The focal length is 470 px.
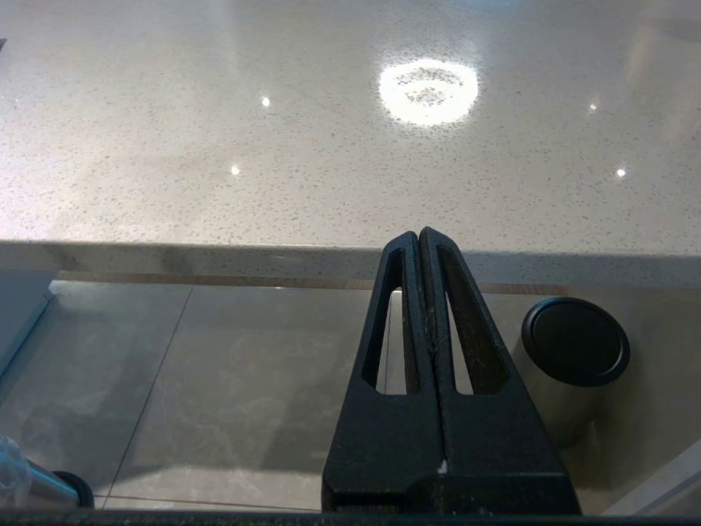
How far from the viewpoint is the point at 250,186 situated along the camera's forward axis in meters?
0.417

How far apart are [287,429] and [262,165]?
0.832 m

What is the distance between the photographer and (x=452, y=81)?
0.510 metres

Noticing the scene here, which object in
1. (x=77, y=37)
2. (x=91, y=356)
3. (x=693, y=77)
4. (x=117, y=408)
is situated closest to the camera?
(x=693, y=77)

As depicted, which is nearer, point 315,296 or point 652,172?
point 652,172

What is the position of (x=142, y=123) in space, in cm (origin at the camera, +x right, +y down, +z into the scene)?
(-21.3, -14.3, 49.5)

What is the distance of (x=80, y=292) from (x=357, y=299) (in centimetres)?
82.2

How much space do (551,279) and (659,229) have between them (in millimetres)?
91

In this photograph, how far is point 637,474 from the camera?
842 millimetres

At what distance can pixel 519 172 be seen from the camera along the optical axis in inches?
15.78

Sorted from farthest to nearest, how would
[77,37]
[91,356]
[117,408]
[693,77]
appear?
[91,356]
[117,408]
[77,37]
[693,77]

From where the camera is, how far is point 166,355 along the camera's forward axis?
1272 mm

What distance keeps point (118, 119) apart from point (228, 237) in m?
0.234

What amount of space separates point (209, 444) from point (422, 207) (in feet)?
3.094

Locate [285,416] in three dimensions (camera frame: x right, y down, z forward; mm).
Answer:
(-154, 367, 1133)

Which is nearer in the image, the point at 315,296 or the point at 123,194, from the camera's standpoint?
the point at 123,194

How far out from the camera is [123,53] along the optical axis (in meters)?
0.610

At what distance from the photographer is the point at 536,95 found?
18.90 inches

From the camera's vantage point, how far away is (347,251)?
358mm

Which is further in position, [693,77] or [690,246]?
[693,77]

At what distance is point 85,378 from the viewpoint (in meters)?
1.246

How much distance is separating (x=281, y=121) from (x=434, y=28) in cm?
27.0

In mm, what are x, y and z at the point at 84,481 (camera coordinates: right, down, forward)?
(-587, 483, 1069)
